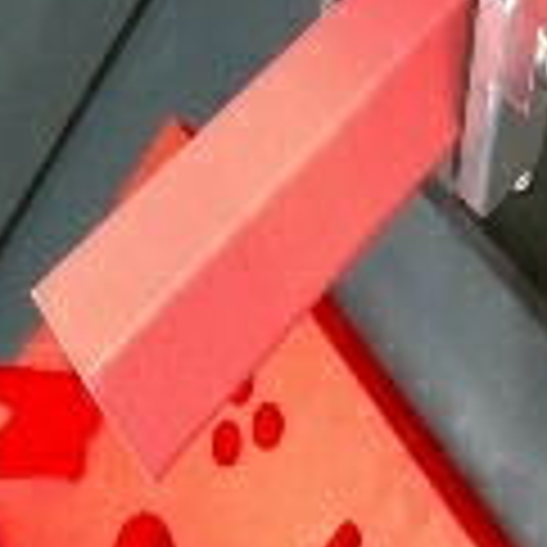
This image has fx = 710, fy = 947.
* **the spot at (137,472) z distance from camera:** 32.9 cm
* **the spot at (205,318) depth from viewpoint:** 11.9 cm
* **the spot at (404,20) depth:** 13.1 cm
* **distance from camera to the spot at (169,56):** 41.8 cm
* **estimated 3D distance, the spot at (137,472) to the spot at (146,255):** 22.5 cm
